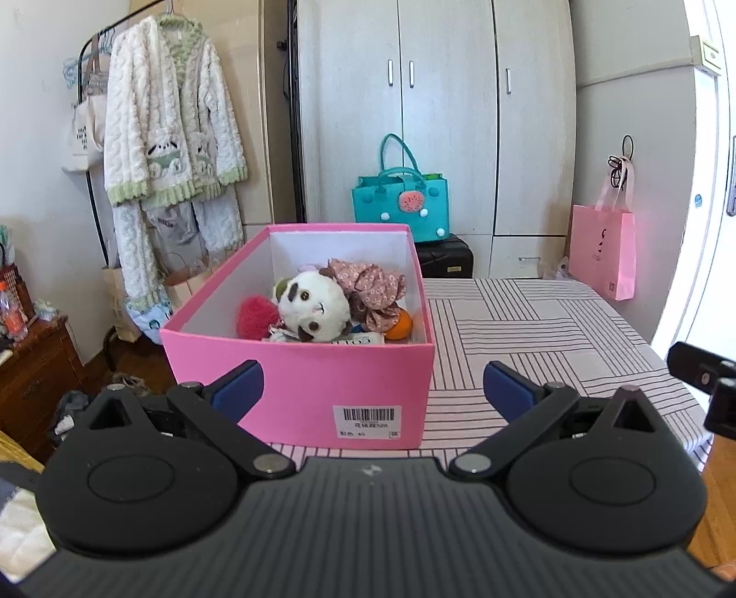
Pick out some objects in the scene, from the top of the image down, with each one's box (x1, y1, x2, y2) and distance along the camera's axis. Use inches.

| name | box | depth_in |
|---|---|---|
| white wardrobe | [297, 0, 575, 277] | 41.1 |
| white fleece pajamas | [104, 15, 247, 309] | 33.4 |
| teal felt handbag | [352, 133, 449, 242] | 40.0 |
| pink paper bag | [569, 157, 636, 301] | 35.3 |
| pink box | [161, 224, 434, 450] | 9.1 |
| black suitcase | [415, 235, 473, 278] | 42.3 |
| panda plush toy | [275, 270, 352, 343] | 13.1 |
| red fluffy ball | [236, 295, 280, 340] | 15.0 |
| orange ball | [385, 308, 413, 341] | 15.1 |

